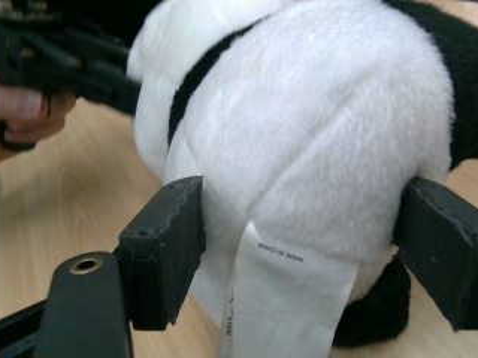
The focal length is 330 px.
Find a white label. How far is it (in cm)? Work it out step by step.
Pixel: (286, 291)
Endpoints: (231, 288), (334, 326)
Apparent size = sqrt((334 - 231)^2 + (326 - 288)^2) = 110 px
Physical size: about 3.7 cm
Depth = focal length * physical size / apparent size = 330 * 3.7 / 110 = 11.1 cm
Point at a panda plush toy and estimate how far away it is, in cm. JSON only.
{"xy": [315, 134], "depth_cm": 10.1}
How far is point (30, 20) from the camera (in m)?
0.209
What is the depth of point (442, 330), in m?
0.162
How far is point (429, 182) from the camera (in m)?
0.089
